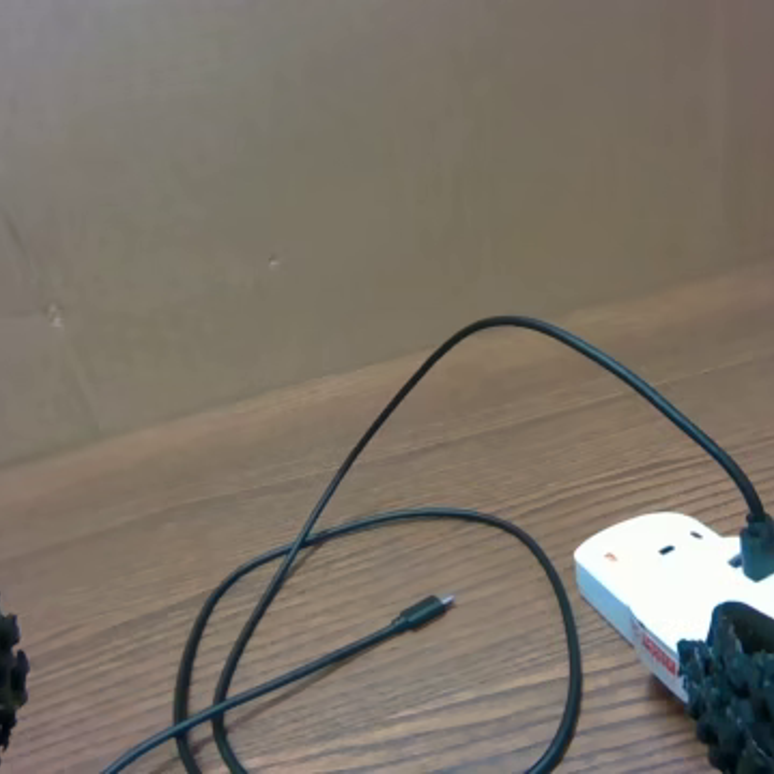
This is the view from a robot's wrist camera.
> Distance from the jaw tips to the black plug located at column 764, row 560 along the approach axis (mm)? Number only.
137
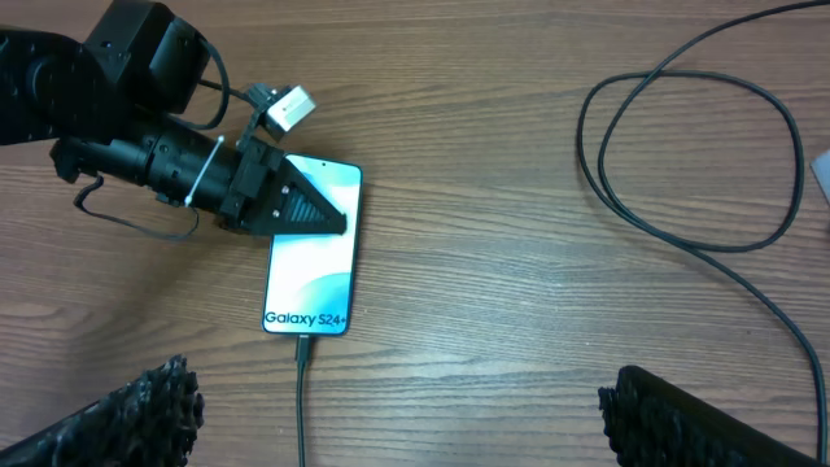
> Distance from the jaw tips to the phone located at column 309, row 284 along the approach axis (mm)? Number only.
252
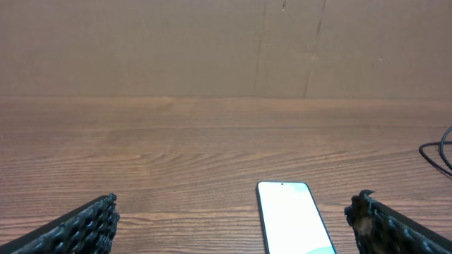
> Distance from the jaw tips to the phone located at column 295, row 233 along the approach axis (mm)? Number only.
117
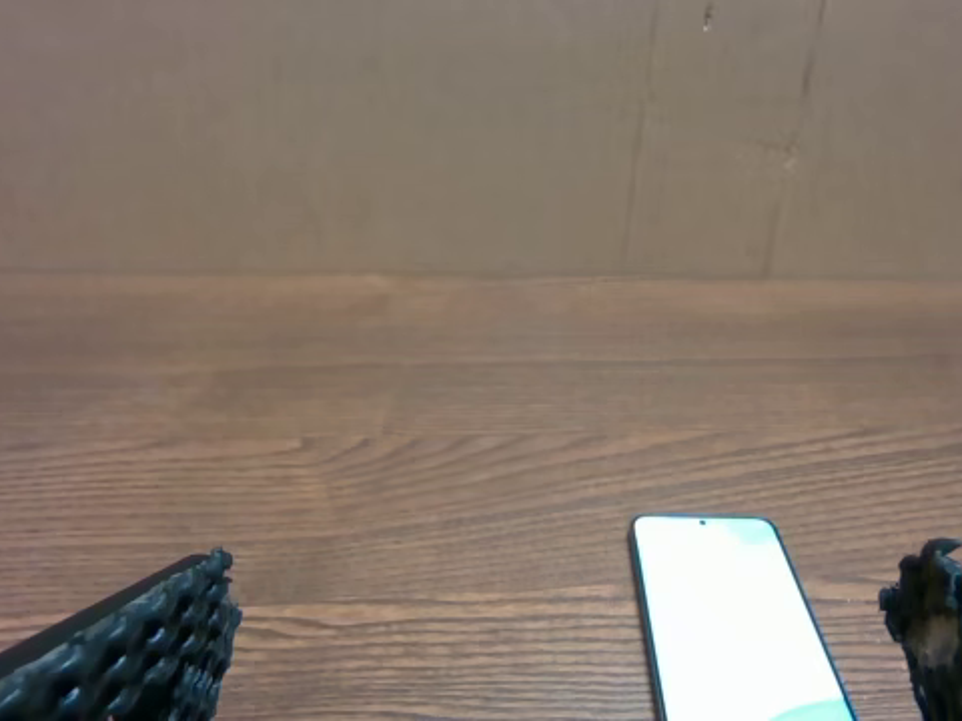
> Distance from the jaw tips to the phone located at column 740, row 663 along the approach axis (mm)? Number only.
117
